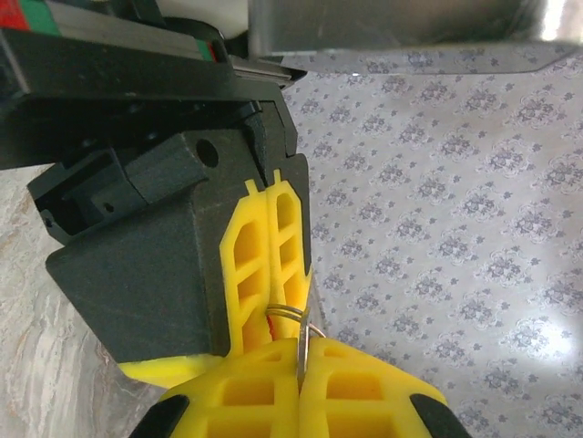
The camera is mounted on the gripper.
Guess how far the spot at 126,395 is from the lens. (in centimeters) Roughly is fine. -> 40
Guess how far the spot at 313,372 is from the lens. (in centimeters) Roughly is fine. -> 7
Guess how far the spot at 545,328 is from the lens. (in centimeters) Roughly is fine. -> 56
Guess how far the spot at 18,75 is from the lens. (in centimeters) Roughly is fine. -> 4
